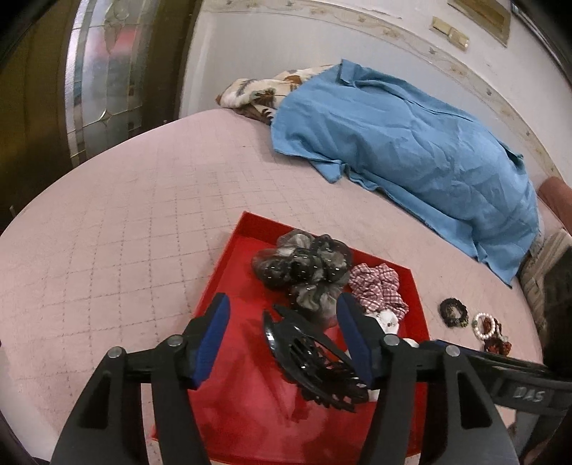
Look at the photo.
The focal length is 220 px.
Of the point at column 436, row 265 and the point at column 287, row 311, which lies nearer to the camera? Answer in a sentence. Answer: Pretty sure it's the point at column 287, row 311.
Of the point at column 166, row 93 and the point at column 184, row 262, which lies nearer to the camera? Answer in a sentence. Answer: Pretty sure it's the point at column 184, row 262.
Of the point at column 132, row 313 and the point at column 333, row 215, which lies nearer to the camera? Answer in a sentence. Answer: Pretty sure it's the point at column 132, row 313.
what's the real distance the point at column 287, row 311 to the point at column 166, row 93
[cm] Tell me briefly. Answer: 104cm
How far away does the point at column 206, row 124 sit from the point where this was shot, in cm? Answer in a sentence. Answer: I'd estimate 52cm.
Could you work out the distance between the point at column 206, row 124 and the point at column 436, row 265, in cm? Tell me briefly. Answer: Around 66cm, point to point.
